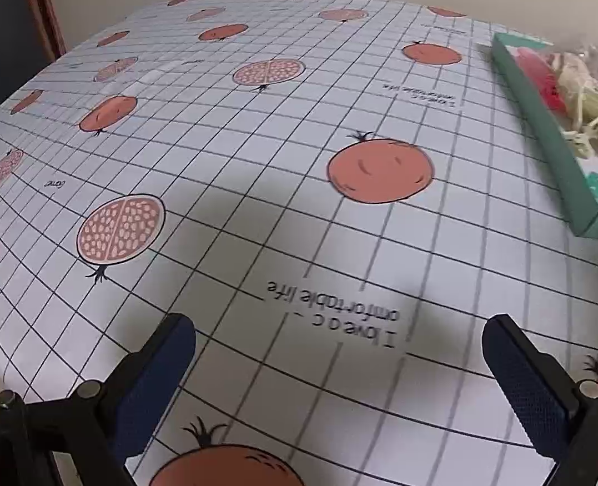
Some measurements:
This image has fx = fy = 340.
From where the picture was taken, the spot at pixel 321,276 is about 167 millimetres away.
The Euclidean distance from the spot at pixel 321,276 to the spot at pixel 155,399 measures 104 millimetres.
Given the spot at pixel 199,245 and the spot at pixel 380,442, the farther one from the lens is the spot at pixel 199,245.
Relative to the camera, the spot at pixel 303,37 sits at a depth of 363 millimetres.
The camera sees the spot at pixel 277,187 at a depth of 207 millimetres.
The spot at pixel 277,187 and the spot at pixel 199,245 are 59 millimetres apart.
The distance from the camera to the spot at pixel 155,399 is 79 millimetres.
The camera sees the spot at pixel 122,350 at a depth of 150 millimetres.
